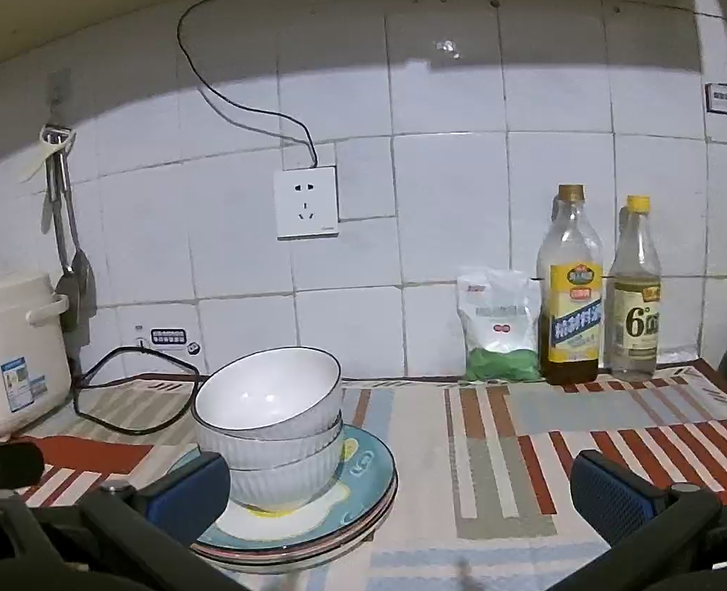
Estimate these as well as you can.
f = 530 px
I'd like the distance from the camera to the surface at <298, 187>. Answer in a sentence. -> The camera is 702mm from the surface at <298, 187>.
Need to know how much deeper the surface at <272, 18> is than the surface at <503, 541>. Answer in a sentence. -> My estimate is 294mm.
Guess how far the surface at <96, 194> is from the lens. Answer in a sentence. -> It's 741mm away.
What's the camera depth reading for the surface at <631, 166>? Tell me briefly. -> 647mm or so.
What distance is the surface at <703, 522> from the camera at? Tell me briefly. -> About 69mm from the camera.
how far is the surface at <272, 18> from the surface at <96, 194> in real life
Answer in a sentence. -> It's about 372mm.
